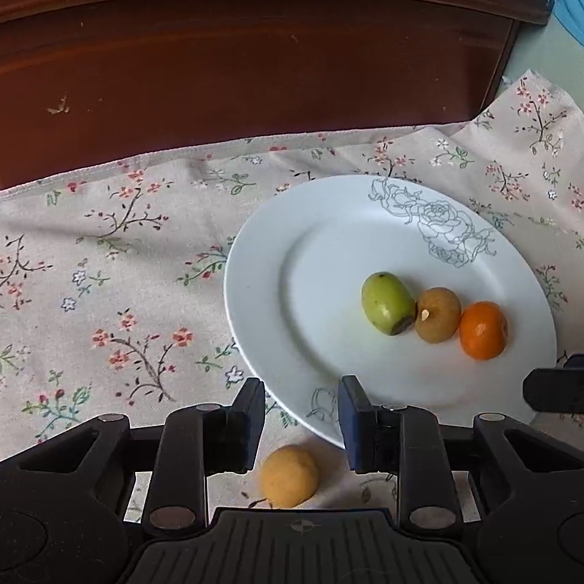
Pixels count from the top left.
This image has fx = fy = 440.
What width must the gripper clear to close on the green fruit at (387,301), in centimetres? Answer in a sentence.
For the green fruit at (387,301), the width is 2.6 centimetres.
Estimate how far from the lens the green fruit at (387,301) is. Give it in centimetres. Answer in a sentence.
The green fruit at (387,301) is at a depth of 22.9 centimetres.
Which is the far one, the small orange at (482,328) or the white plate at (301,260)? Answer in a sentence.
Between the small orange at (482,328) and the white plate at (301,260), the object deeper in the scene is the white plate.
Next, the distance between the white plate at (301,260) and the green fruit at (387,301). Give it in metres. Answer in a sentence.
The distance separating the white plate at (301,260) and the green fruit at (387,301) is roughly 0.062 metres.
